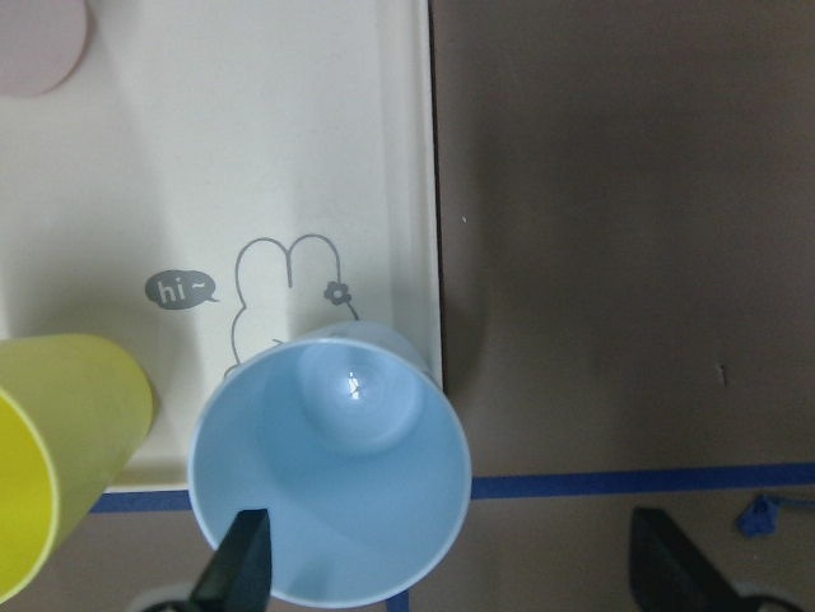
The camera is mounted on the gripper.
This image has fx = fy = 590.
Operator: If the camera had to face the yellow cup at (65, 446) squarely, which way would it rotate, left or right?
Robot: left
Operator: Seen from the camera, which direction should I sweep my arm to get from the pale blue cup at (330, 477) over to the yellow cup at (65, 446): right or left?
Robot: left
